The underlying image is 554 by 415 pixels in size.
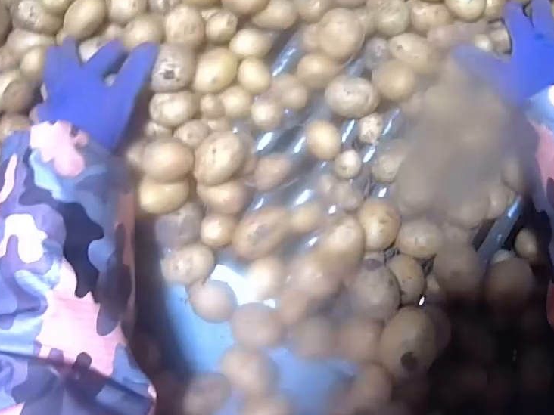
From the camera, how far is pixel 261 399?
1.429 ft

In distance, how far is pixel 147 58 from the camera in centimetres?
37.2

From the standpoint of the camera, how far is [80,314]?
27.4 cm

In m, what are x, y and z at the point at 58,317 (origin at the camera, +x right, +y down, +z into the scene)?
(-0.140, 0.068, 0.268)

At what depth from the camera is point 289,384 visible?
441 millimetres

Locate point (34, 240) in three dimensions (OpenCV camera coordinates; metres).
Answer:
(-0.160, 0.020, 0.277)

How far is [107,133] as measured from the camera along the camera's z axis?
0.354 m

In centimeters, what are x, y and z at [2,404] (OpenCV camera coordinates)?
(-17.6, 12.0, 23.7)

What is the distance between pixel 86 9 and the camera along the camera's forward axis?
399 mm

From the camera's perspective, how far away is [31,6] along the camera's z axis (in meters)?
0.411

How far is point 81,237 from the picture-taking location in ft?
0.981

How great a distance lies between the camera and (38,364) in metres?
0.244
